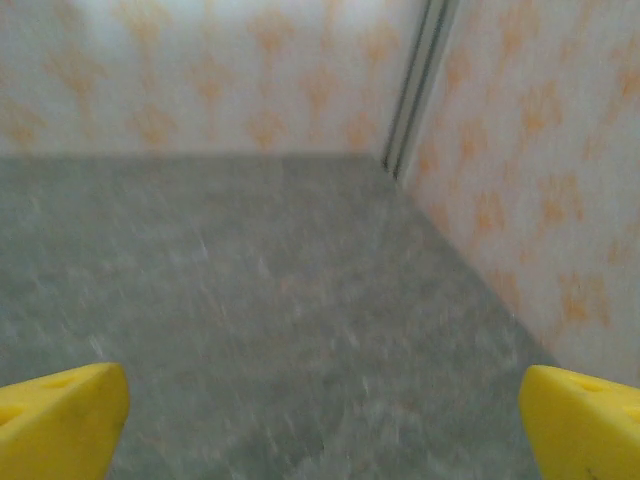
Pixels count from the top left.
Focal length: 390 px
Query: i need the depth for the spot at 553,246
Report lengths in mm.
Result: roughly 369 mm
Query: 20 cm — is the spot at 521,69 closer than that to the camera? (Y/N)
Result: N
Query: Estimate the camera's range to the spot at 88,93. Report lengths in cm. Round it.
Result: roughly 45 cm
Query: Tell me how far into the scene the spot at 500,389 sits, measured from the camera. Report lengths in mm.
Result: roughly 300 mm
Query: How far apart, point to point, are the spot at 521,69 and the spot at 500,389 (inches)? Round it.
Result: roughly 12 in
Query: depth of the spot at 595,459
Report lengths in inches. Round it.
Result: roughly 3 in
